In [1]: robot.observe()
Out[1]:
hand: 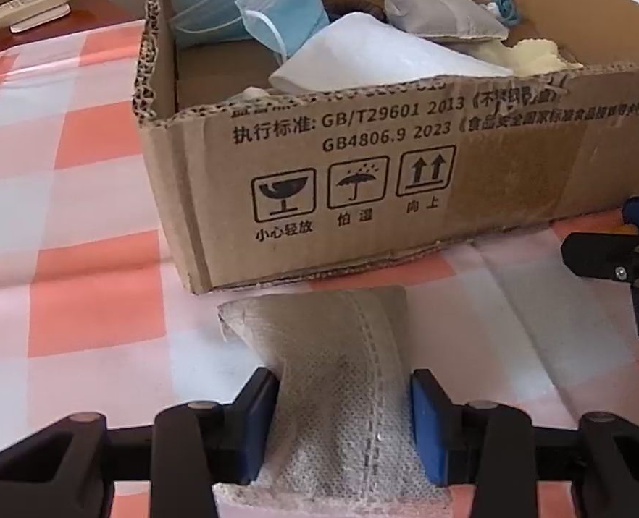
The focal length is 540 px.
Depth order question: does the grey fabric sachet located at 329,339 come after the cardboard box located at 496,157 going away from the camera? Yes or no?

no

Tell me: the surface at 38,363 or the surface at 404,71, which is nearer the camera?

surface at 38,363

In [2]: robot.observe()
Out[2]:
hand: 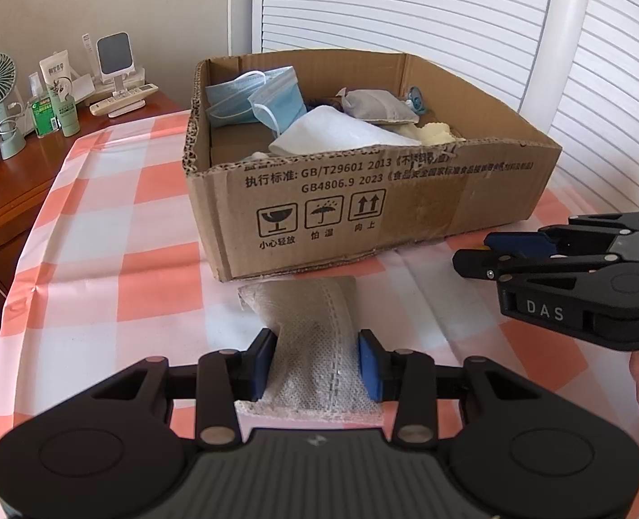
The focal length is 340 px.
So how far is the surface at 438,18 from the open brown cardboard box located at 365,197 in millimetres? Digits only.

468

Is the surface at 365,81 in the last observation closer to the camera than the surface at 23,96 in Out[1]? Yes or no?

no

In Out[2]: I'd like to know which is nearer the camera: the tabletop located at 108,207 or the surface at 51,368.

surface at 51,368

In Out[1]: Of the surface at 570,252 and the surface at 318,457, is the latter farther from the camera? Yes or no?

no

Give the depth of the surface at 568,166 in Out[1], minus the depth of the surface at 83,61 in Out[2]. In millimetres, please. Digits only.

-351

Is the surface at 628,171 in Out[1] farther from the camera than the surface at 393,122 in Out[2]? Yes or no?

no

